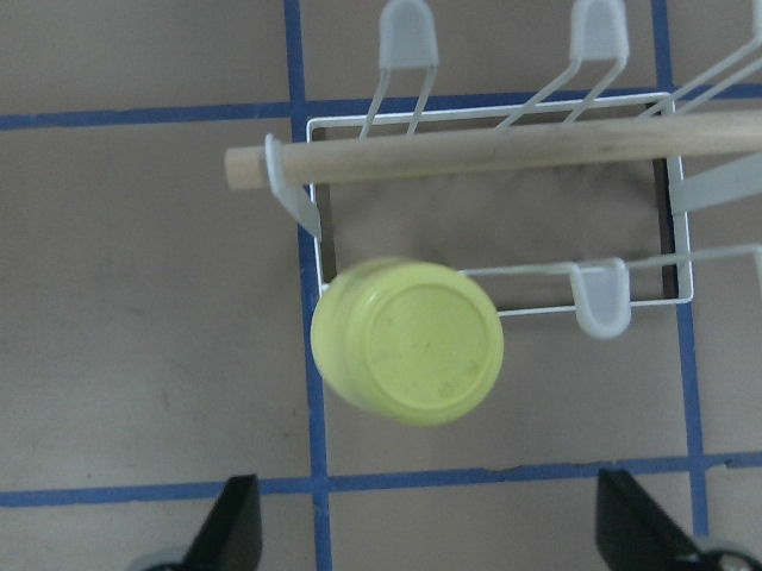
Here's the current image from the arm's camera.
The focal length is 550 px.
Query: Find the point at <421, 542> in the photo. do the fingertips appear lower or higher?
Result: Higher.
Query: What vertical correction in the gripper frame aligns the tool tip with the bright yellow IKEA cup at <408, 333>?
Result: Up: 3.7cm.
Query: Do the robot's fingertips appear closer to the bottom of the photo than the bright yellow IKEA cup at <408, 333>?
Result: Yes.
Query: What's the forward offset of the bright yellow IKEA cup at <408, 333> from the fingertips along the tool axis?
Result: About 3.6cm.
